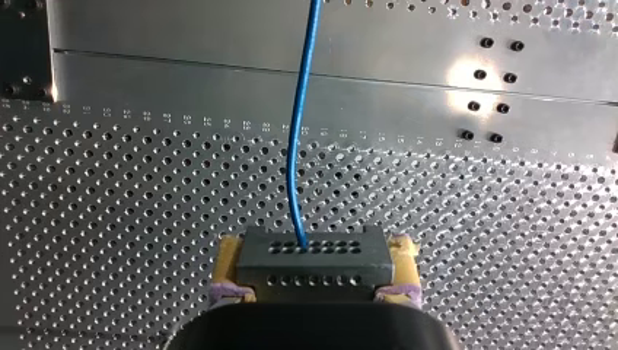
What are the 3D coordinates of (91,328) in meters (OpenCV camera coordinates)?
(-0.258, 0.166, 0.518)

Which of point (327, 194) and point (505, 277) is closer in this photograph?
point (327, 194)

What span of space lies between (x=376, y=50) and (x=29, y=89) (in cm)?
33.9

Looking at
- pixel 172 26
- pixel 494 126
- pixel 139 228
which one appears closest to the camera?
pixel 172 26

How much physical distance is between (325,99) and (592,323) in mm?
415

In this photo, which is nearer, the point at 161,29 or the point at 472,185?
the point at 161,29

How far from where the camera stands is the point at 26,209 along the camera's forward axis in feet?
1.55

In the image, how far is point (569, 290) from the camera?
510 millimetres

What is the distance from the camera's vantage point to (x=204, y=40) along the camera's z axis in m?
0.42

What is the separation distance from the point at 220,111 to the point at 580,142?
14.61 inches

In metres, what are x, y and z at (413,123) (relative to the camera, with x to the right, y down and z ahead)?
(0.104, -0.065, 0.447)

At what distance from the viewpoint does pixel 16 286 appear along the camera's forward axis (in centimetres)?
49.9

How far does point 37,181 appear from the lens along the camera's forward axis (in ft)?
1.51

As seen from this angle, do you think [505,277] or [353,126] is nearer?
[353,126]

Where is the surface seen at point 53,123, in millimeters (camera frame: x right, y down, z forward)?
(-259, -65, 444)

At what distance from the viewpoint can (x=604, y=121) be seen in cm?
44.9

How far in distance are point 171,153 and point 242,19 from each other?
15.2 centimetres

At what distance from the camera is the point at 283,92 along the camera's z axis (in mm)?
436

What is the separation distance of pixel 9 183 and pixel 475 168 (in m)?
0.49

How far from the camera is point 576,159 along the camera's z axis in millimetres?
462

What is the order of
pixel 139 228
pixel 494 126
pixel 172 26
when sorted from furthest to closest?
1. pixel 139 228
2. pixel 494 126
3. pixel 172 26

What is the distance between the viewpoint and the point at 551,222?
1.585 ft

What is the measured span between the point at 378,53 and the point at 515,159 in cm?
18.3
